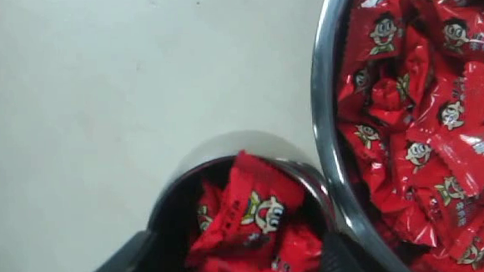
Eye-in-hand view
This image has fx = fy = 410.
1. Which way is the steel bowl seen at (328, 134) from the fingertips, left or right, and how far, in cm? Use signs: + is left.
-3.7
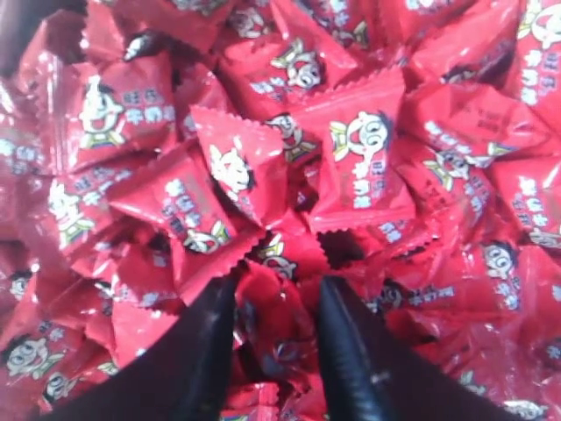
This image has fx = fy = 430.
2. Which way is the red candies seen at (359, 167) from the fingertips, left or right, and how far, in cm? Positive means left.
-2.2
